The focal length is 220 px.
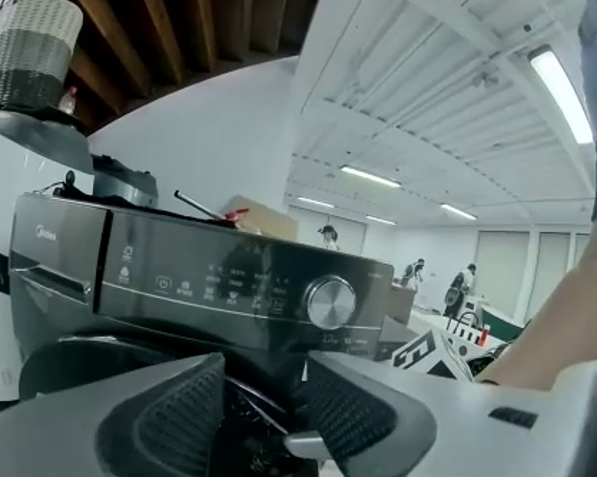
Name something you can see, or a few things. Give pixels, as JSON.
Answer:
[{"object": "dark round door", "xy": [95, 357]}]

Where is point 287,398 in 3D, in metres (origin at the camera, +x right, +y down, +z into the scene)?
(-0.009, 0.214, 0.248)

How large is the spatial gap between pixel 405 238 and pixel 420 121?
178.02 inches

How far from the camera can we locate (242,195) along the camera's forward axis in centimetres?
169.9

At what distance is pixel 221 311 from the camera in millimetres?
227

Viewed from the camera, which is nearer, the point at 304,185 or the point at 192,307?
the point at 192,307

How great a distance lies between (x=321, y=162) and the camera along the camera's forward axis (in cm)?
415.0

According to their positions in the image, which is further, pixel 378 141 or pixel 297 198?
pixel 297 198

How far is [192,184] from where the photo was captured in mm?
1535

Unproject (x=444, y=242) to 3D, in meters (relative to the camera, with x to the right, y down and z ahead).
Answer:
(4.128, 0.096, 5.678)

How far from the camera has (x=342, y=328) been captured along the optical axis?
273 millimetres

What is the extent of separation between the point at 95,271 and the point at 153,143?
5.515 ft

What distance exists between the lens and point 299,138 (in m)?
3.399

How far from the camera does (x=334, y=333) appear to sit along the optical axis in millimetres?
268

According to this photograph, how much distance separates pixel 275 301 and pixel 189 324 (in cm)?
10.4

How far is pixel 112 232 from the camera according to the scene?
0.645 ft

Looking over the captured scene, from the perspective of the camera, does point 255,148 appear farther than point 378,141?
No

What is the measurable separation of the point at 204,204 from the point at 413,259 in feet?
20.198
